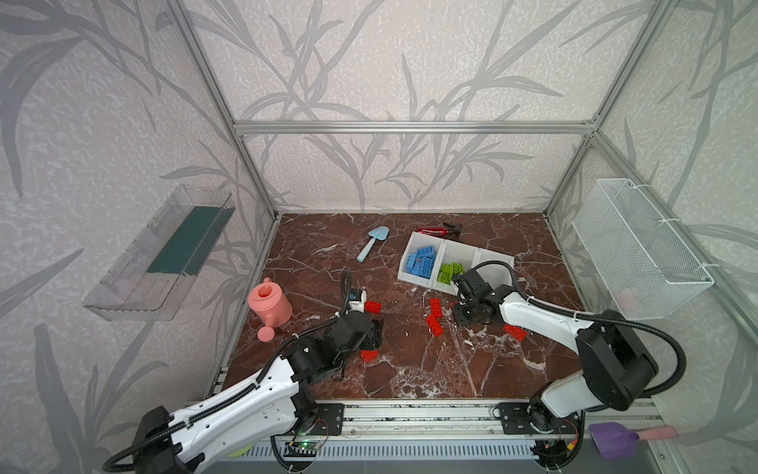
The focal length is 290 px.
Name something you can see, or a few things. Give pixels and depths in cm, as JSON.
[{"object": "blue lego near bins", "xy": [424, 261], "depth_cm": 101.6}, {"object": "blue lego diagonal", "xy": [411, 257], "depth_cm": 104.5}, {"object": "blue lego horizontal", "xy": [429, 251], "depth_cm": 104.4}, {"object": "red lego slim", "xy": [434, 324], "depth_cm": 89.4}, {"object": "pink watering can", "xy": [268, 298], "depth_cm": 85.0}, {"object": "purple toy shovel", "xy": [615, 441], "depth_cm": 71.5}]
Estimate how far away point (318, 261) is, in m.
1.073
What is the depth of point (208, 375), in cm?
86.6
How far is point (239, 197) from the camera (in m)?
1.041
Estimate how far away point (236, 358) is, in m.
0.858
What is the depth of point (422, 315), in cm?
93.5
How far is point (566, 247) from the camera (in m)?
1.161
